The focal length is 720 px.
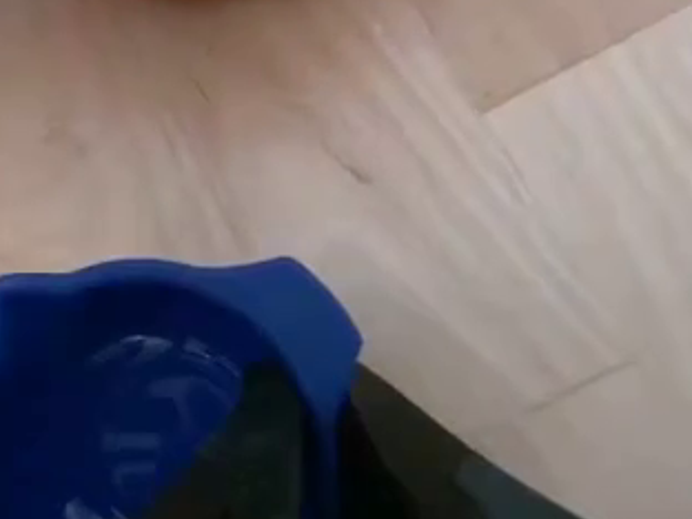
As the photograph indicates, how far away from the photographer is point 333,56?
0.415ft

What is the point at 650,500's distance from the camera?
11.3 cm

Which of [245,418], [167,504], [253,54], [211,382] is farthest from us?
[253,54]

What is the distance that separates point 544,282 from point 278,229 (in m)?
0.043

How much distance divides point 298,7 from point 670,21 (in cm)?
6.2

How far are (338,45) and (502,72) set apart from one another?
28mm

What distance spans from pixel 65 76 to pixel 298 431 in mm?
82

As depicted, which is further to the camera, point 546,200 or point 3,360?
point 546,200

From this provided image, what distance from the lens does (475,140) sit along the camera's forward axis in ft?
0.406

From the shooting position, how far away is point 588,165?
0.124m

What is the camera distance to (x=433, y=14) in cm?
12.9

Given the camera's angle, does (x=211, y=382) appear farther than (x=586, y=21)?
No

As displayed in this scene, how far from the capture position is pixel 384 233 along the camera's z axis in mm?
120

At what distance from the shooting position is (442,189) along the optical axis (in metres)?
0.122

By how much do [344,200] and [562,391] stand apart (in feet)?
0.147

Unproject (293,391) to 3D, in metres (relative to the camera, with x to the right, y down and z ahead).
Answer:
(-0.007, 0.017, 0.093)

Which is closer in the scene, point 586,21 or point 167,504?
point 167,504

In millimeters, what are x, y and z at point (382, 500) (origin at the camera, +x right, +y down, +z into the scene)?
(3, 23, 70)

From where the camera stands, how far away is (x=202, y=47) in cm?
12.6

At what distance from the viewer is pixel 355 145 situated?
123 millimetres

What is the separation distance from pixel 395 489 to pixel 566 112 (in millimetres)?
80

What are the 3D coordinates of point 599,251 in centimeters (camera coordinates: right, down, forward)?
(3.9, -0.1, 12.0)

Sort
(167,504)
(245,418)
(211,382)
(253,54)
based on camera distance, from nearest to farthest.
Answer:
(167,504)
(245,418)
(211,382)
(253,54)
